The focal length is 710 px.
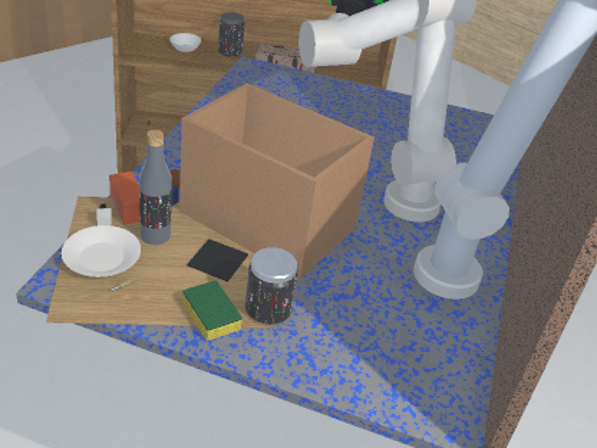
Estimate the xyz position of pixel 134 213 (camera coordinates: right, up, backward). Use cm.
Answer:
(-32.4, 2.1, -138.7)

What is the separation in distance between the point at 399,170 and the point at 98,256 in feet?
2.068

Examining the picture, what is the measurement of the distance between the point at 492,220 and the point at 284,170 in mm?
364

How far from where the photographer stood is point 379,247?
4.722 ft

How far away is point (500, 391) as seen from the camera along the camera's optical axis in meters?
1.095

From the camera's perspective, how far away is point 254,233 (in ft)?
4.421

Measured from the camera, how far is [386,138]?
5.833 ft

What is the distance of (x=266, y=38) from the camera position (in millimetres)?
2477

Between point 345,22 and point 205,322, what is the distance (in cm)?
63.6

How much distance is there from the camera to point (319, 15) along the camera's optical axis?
95.22 inches

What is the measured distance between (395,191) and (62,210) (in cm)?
158.8

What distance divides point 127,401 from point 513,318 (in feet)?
4.112

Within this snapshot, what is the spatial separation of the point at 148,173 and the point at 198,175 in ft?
0.406

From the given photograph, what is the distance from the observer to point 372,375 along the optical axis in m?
1.179

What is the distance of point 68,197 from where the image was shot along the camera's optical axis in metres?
2.740

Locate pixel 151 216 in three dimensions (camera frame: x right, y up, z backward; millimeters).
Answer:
(-274, 15, -1315)

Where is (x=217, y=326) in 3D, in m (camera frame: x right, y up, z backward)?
(-0.134, -0.169, -1.176)

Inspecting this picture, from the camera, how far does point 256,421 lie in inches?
80.64
